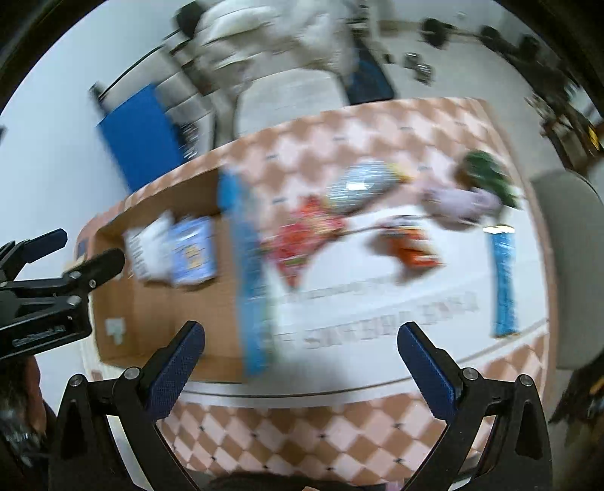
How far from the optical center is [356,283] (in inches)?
12.15

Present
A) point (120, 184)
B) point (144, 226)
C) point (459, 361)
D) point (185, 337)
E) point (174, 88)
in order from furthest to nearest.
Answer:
1. point (120, 184)
2. point (174, 88)
3. point (144, 226)
4. point (459, 361)
5. point (185, 337)

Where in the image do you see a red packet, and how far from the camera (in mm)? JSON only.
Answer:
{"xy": [302, 242], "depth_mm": 305}

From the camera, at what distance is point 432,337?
0.273m

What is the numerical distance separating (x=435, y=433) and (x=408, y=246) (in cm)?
30.7

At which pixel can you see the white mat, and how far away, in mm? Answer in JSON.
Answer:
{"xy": [378, 302], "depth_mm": 298}

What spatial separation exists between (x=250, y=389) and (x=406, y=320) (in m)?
0.259

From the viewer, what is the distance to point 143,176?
2.412 ft

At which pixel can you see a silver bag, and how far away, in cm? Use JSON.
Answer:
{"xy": [359, 187], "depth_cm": 30.2}

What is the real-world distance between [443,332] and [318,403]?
8.20 inches

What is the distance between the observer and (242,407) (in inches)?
12.51

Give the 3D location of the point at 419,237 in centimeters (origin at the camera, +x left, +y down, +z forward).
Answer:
(-14.6, -2.3, 26.0)

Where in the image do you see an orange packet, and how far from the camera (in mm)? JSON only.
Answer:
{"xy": [412, 249], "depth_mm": 270}

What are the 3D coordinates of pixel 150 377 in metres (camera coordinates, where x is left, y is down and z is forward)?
(0.054, 0.044, 0.062)

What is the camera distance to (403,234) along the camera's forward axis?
0.266 meters

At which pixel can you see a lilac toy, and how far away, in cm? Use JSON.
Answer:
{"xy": [461, 202], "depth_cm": 25.3}

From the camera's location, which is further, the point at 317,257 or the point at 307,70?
the point at 307,70

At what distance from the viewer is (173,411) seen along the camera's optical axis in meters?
0.345

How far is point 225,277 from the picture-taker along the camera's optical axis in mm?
345

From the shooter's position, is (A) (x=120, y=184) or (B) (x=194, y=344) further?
(A) (x=120, y=184)

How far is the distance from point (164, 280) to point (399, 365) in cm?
38.9

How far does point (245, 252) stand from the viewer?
0.863 feet
